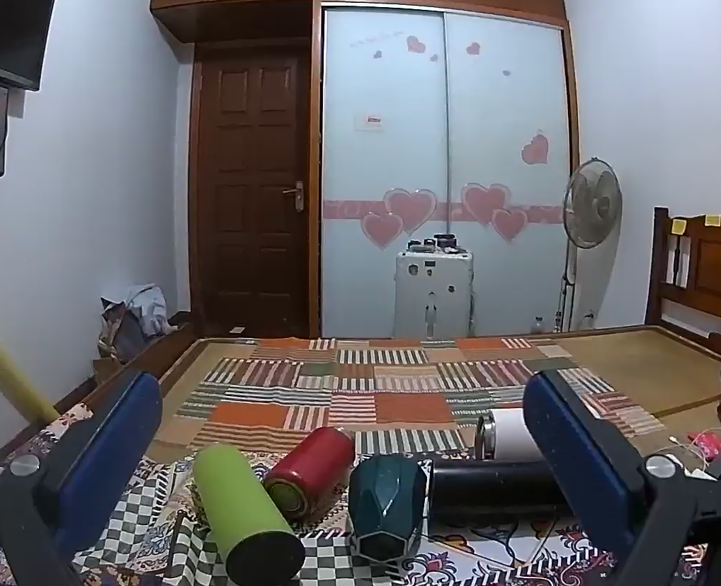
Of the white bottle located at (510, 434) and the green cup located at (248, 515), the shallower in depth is the green cup.
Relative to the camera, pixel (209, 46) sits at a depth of two hundred sixty-three centimetres.
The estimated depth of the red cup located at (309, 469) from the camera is forty centimetres.
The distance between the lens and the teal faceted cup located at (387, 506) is thirty-four centimetres.
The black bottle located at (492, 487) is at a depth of thirty-six centimetres.
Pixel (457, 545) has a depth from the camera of thirty-five centimetres.
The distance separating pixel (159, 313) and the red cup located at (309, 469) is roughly one hundred eighty-six centimetres.
